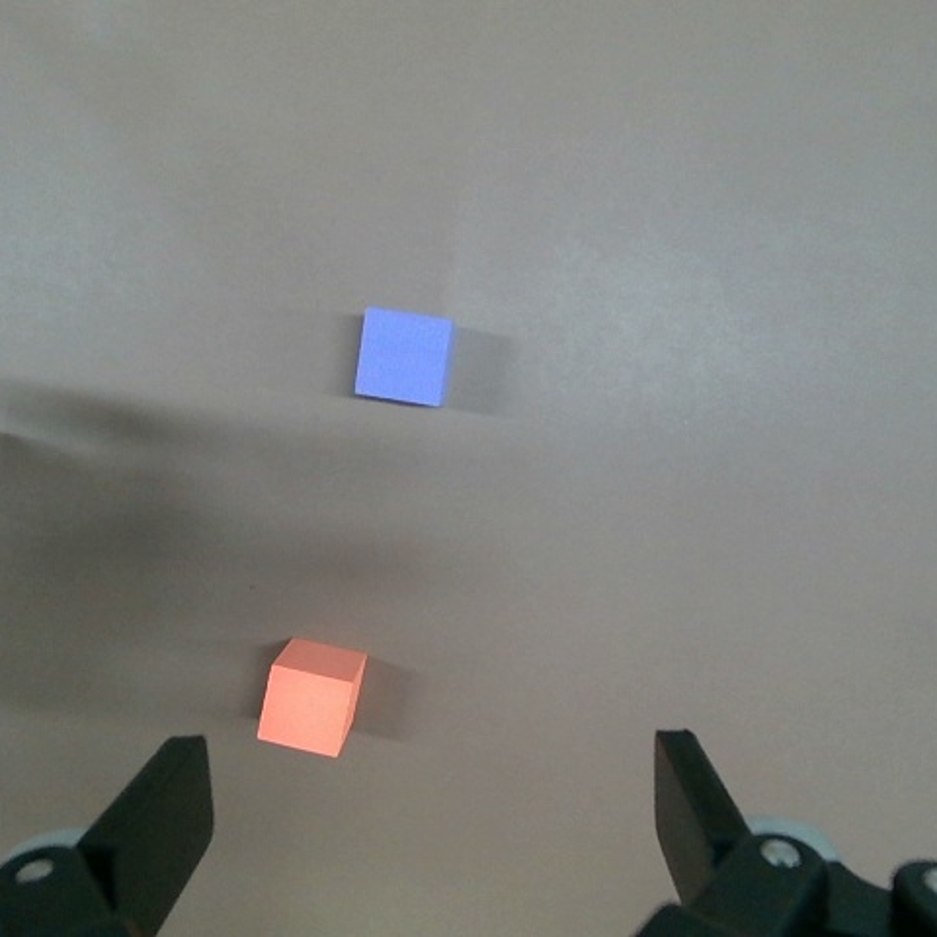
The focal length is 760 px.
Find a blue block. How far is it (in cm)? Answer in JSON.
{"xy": [407, 346], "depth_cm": 51.8}
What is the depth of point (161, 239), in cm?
56.9
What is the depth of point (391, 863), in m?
0.634
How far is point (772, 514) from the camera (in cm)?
58.9
